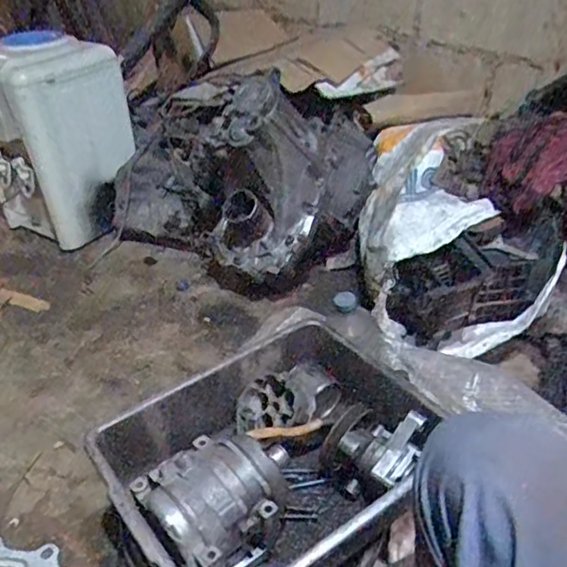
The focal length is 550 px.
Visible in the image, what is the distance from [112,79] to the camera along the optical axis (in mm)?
1394

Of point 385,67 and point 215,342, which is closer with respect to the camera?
point 215,342

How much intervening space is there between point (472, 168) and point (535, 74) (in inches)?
30.79

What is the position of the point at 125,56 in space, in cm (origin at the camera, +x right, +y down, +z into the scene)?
(-43.9, -63.0, 155.7)

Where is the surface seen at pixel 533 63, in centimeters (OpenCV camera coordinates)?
(73.1, -64.3, 167.1)

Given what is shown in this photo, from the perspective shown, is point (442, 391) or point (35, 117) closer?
point (442, 391)

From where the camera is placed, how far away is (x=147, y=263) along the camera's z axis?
4.742 ft

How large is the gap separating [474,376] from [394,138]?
670 mm

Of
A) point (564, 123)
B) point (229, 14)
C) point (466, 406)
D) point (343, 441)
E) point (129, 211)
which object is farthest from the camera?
point (229, 14)

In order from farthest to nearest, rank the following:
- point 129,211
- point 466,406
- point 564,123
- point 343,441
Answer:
point 129,211 → point 564,123 → point 466,406 → point 343,441

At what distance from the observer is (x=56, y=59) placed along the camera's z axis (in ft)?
4.125

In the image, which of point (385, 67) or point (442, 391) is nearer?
point (442, 391)

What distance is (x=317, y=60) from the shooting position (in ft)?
5.592

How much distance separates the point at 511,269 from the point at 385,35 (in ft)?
2.238

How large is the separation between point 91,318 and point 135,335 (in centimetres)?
12.8

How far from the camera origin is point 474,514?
39.2 centimetres

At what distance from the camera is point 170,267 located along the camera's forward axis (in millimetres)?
1443

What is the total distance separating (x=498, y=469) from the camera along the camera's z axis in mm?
389

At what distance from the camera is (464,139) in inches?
50.05

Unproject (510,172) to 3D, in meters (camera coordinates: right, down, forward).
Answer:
(0.487, -0.236, 1.214)

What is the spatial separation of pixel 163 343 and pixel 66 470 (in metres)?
0.345

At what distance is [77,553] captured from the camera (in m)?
0.833

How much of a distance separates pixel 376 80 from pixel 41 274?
987 mm
